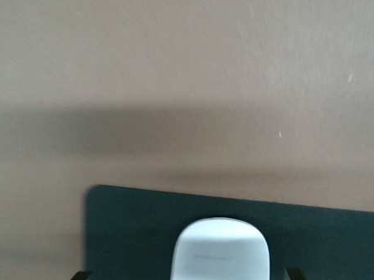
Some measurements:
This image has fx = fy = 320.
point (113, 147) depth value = 8 in
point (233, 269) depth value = 7 in
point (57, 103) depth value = 8 in
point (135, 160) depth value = 8 in
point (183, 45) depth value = 7 in
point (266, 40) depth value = 7 in
